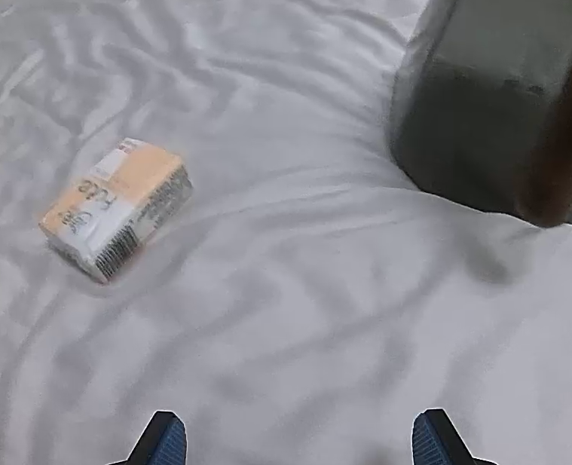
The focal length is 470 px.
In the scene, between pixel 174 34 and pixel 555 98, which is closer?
pixel 555 98

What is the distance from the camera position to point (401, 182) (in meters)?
0.248

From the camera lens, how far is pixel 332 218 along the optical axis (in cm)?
23.3

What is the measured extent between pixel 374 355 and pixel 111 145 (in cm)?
22.8

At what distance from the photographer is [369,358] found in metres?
0.183

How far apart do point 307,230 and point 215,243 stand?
0.047 metres

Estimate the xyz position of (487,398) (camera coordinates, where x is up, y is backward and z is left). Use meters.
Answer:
(-0.064, -0.163, -0.080)

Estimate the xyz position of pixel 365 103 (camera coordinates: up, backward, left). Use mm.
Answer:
(85, -293, -51)

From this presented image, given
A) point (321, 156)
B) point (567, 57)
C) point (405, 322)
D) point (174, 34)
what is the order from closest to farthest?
point (567, 57)
point (405, 322)
point (321, 156)
point (174, 34)

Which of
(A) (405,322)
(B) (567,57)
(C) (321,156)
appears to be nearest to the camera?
(B) (567,57)

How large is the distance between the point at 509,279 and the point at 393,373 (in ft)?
0.240

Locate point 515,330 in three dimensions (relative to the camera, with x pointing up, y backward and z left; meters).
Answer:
(-0.040, -0.180, -0.099)

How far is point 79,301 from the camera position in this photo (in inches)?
8.84

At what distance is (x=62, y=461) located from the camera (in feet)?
0.558

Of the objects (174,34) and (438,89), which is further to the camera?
(174,34)

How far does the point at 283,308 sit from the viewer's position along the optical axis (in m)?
0.204

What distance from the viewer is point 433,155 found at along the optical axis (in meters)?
0.233

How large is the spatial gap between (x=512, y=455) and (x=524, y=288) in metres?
0.079

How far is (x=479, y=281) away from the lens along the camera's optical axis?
0.198 m

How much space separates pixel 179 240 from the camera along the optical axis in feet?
0.784

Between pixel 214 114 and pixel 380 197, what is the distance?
0.131 m

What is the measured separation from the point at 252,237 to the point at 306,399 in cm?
8.9

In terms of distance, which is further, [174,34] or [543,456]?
[174,34]
